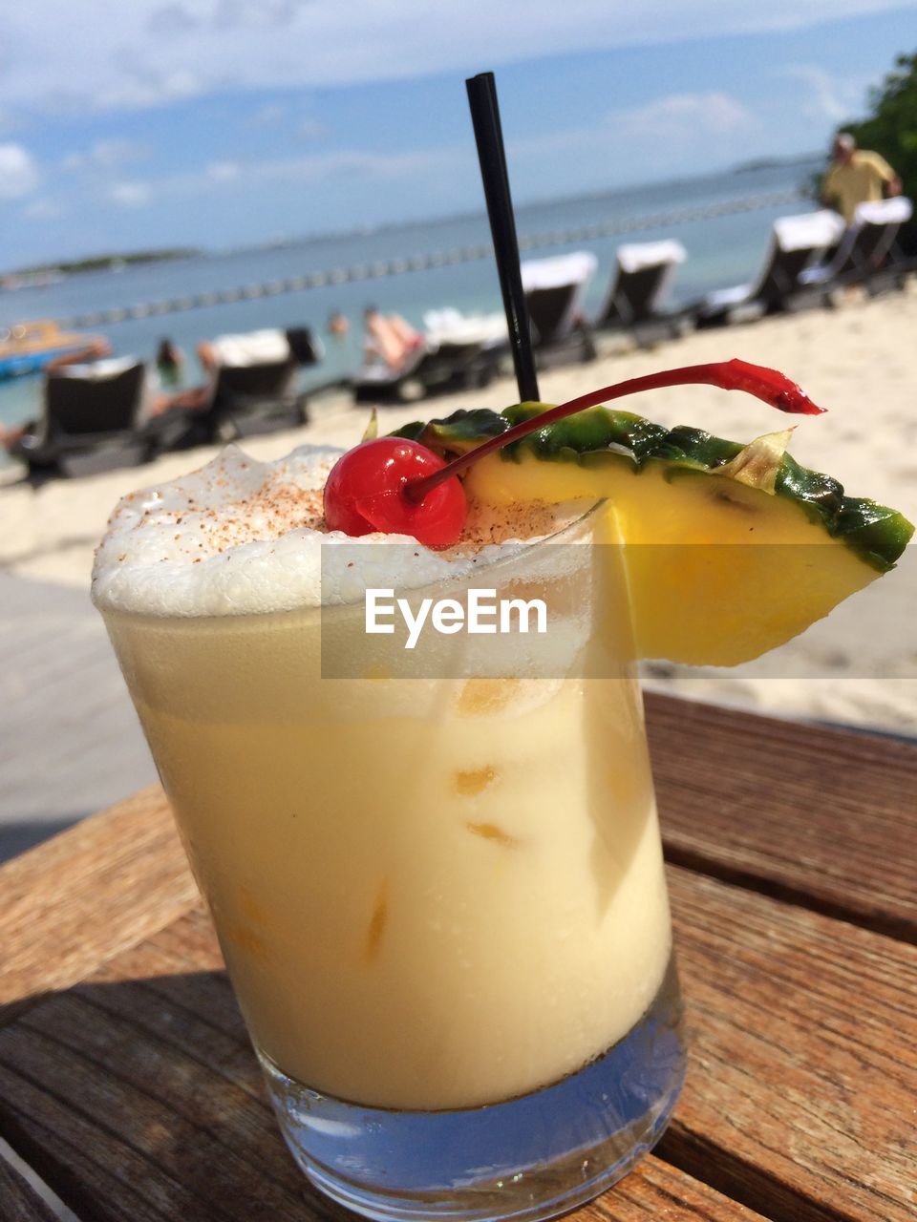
Prompt: If you measured straight from the red cherry stem @ column 634, row 385 to the black drinking straw @ column 501, row 226 with a ruler, what would you get (cm)? A rough figure will do. Use a full sentence.
Response: The distance of the red cherry stem @ column 634, row 385 from the black drinking straw @ column 501, row 226 is about 6 cm.

Prompt: Please report the distance between the lens and the black drinking straw. Answer in cm. A rough figure will do. Use a full sentence.
Response: From the viewpoint of this photo, the black drinking straw is 30 cm away.

Prompt: What's the distance between the maraschino cherry @ column 436, row 485 and the spot at column 717, row 488 (cm)? A rough figure will do. Use a full sentence.
Response: The 3D distance between the maraschino cherry @ column 436, row 485 and the spot at column 717, row 488 comes to 4 cm.

Prompt: If I'm looking through this camera, how far away is the spot at column 14, row 880 (cm)? A rough figure will do. Use a full sentence.
Response: The distance from the camera to the spot at column 14, row 880 is 38 cm.

Prompt: What's the length of the vector from the spot at column 275, row 592 to the spot at column 14, row 880 (cm)? A rough figure will do. Use a full sentence.
Response: The distance separating the spot at column 275, row 592 and the spot at column 14, row 880 is roughly 17 cm.

Prompt: What's the z-distance of the maraschino cherry @ column 436, row 485 from the camera (cm)? A rough figure will do. Use a full sentence.
Response: The camera is separated from the maraschino cherry @ column 436, row 485 by 26 cm.

Prompt: the depth at the red cherry stem (cm)? A rough figure will do. Use a full sentence.
Response: The red cherry stem has a depth from the camera of 25 cm.

